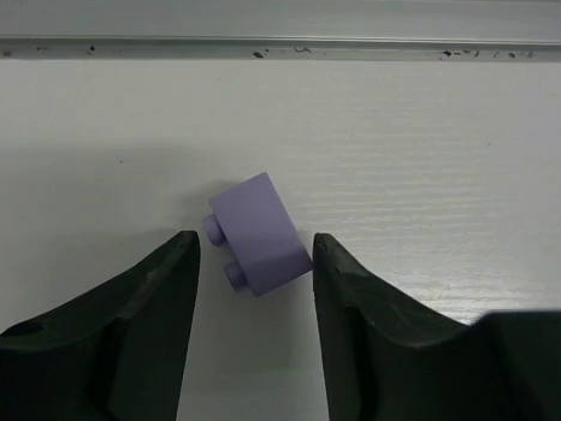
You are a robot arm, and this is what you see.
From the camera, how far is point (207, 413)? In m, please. 0.155
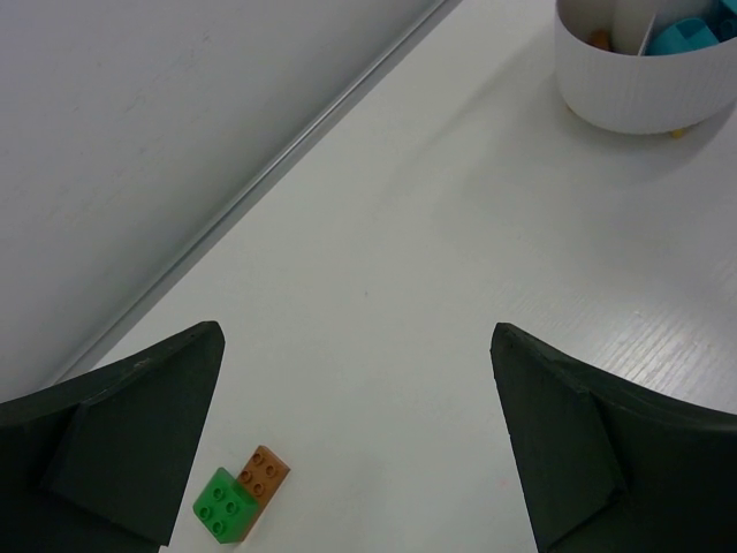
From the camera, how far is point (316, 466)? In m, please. 0.348
